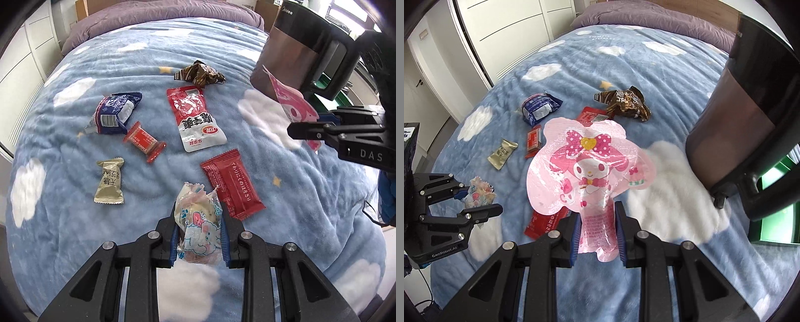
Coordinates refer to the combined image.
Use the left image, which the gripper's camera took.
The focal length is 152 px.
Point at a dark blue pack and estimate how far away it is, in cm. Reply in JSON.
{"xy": [116, 111], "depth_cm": 19.1}
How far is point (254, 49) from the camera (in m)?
0.41
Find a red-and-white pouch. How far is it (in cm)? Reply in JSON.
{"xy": [195, 118], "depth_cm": 22.0}
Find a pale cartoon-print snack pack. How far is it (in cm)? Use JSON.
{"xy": [198, 223], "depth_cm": 9.1}
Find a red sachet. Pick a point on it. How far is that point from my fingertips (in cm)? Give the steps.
Where the fingertips would meet: pixel (198, 206), depth ~ 13.1 cm
Red sachet: pixel (232, 183), depth ~ 18.5 cm
Ahead = object depth - fingertip depth = 18.5 - 13.1 = 5.4 cm
Right of the fingertips ~ 4.3 cm
Down from the fingertips ~ -1.5 cm
Total distance = sqrt(ahead**2 + right**2 + down**2) = sqrt(5.4**2 + 4.3**2 + (-1.5)**2) = 7.1 cm
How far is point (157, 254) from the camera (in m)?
0.07
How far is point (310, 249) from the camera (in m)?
0.16
